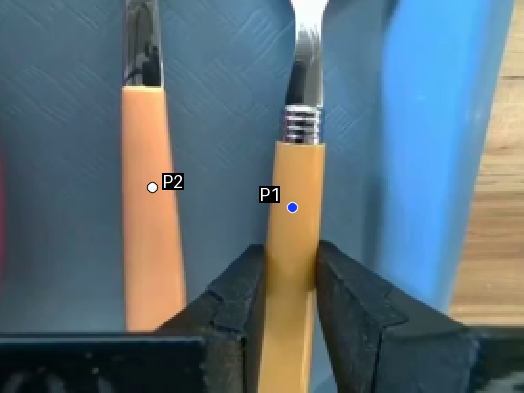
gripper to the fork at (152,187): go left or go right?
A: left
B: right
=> A
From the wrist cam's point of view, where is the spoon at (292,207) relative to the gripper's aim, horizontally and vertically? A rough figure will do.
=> 0 centimetres left / 2 centimetres up
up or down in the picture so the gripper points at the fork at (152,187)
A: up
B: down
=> A
